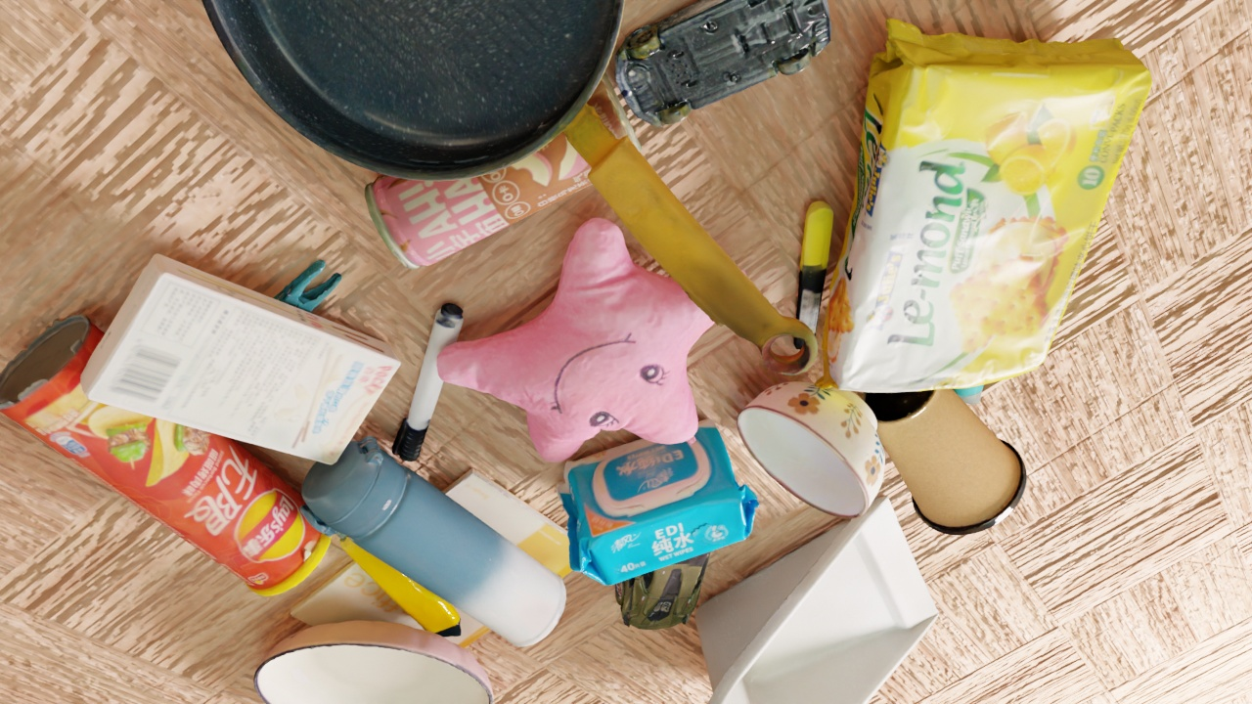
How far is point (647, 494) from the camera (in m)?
0.630
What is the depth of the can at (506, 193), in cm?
49.9
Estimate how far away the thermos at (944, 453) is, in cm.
69.8
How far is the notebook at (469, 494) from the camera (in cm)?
73.1
